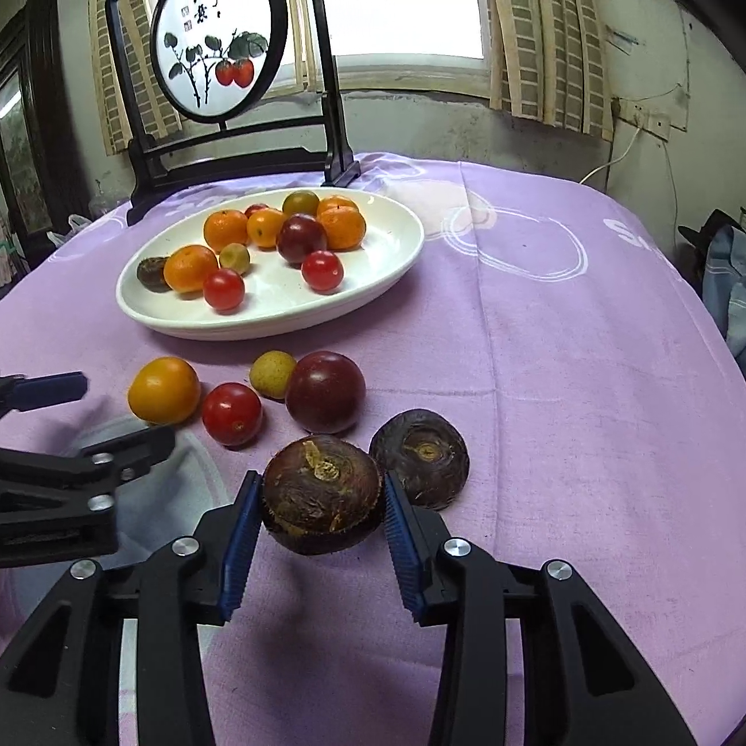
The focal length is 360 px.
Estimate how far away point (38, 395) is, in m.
0.158
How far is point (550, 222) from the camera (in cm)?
29.3
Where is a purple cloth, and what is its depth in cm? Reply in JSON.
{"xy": [596, 397], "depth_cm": 16.0}
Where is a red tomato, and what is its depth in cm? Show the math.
Pixel: (233, 410)
Edges: (231, 383), (231, 446)
Apparent span = 446 − 383 = 63 px
Real span ≈ 3.1 cm
Depth = focal length × real span ÷ apparent span = 360 × 3.1 ÷ 63 = 17.7 cm
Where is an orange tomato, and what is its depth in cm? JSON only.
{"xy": [191, 263], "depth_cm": 24.1}
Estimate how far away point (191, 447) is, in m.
0.176
